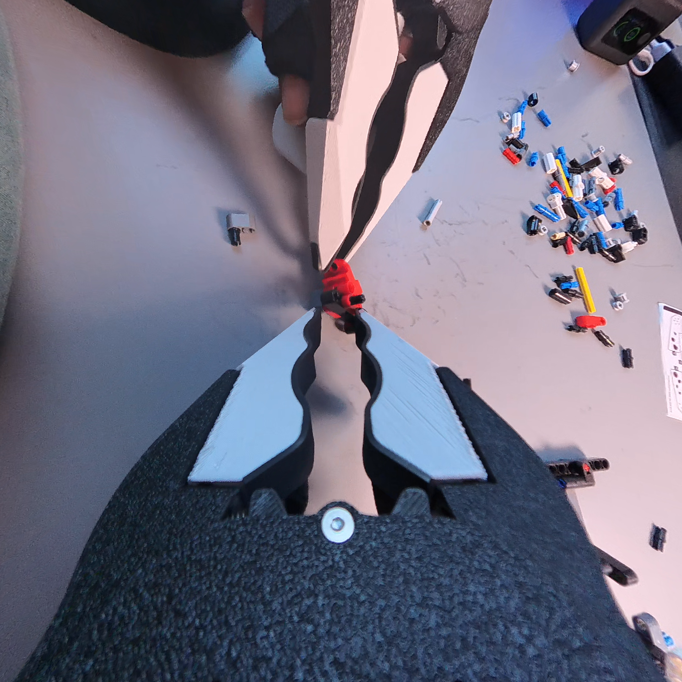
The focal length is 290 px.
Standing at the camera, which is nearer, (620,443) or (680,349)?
(620,443)

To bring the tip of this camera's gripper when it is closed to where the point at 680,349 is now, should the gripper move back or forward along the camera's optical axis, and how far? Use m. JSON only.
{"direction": "forward", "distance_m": 0.107}

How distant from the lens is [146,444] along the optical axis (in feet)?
0.418

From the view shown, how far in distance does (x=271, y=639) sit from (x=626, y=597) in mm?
277

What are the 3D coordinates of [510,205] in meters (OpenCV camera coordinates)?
(0.140, -0.111, 0.236)

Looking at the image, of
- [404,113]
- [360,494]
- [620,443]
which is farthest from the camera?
[620,443]

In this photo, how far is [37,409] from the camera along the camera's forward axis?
0.119 m

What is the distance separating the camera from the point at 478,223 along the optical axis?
22.1cm

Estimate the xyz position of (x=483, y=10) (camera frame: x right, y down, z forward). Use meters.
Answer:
(0.062, -0.144, 0.125)

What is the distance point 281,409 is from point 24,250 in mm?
148

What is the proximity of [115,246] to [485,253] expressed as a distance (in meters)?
0.234

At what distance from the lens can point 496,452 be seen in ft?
0.226

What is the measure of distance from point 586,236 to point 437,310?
0.185 meters

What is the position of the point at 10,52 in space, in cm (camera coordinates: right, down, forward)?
(-16.6, -14.5, 14.4)

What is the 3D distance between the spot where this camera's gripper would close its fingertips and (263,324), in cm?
4.2

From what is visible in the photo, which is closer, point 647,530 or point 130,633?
point 130,633

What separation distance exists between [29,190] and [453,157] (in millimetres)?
264

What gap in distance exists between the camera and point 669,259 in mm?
292

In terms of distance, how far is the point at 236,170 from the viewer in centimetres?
16.9

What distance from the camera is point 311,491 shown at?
144mm

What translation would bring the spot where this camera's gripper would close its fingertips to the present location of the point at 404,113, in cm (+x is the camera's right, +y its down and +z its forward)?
(2.8, -8.7, -2.5)

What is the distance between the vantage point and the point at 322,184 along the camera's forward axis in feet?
0.401

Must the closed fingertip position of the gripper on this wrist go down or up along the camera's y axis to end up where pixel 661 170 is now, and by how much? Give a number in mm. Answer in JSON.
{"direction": "up", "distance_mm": 180}

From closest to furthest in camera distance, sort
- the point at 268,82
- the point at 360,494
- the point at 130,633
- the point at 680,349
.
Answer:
the point at 130,633 < the point at 360,494 < the point at 268,82 < the point at 680,349

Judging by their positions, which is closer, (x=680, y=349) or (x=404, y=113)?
(x=404, y=113)

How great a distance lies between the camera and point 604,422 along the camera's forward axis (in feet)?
0.707

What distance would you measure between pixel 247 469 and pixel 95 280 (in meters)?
0.131
